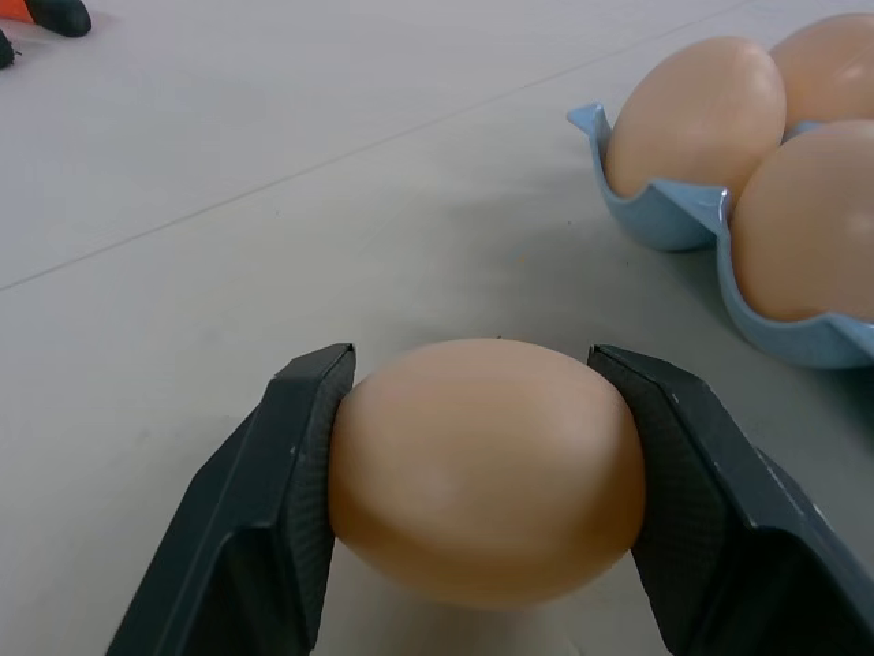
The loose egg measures 4.4 cm across.
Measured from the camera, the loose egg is 6.8 cm away.
